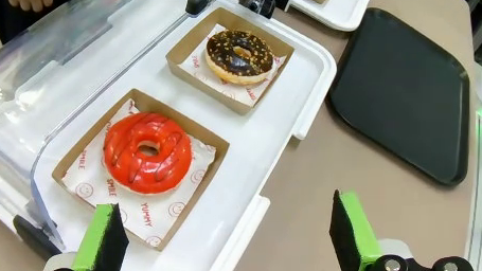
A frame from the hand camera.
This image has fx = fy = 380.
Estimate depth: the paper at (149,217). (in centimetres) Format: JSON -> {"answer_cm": 37.6}
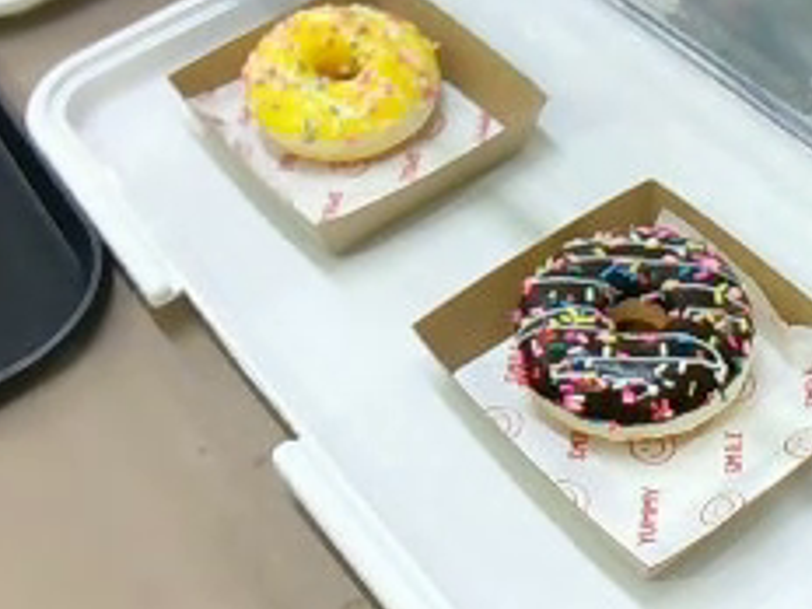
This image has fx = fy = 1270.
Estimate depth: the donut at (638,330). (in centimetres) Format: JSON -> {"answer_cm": 47.7}
